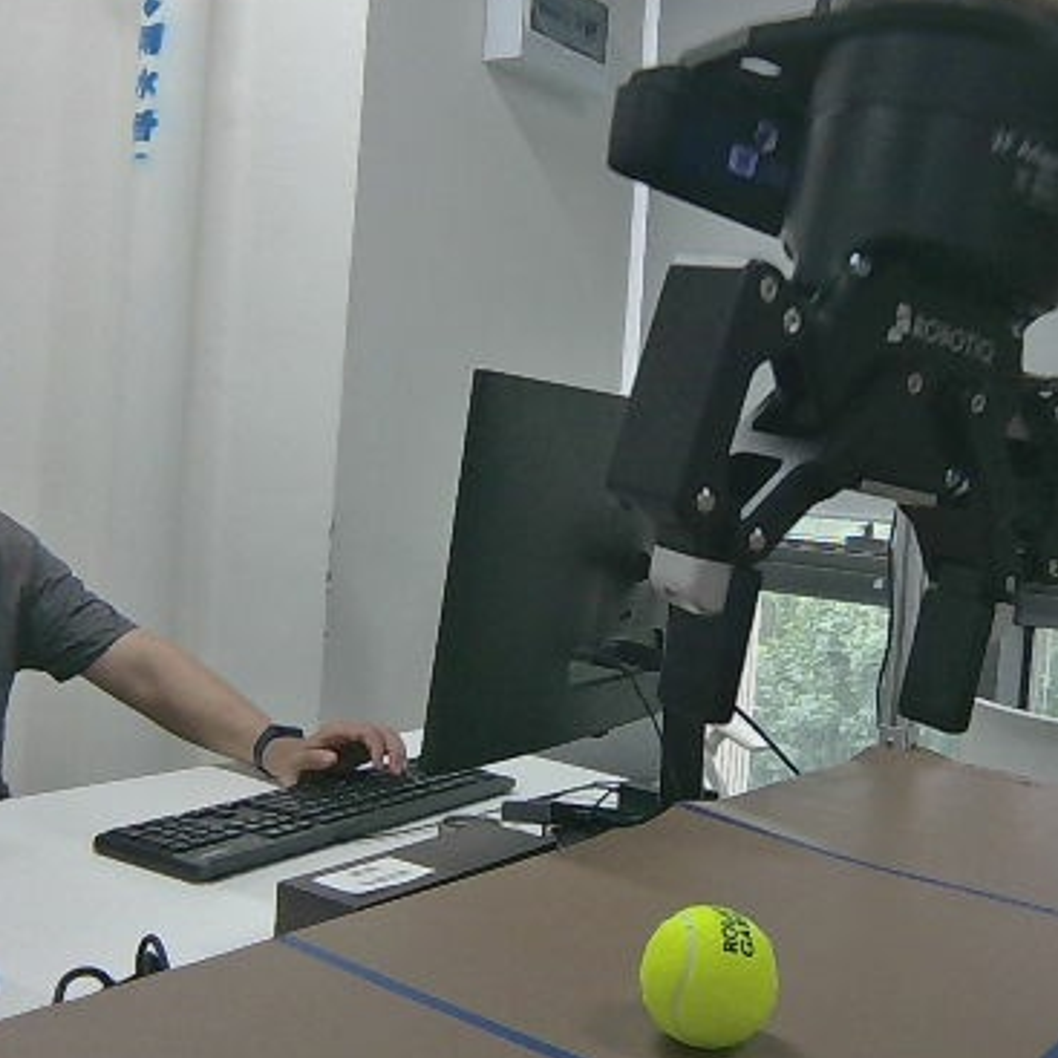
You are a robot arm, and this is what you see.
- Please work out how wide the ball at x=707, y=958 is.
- 0.068 m.
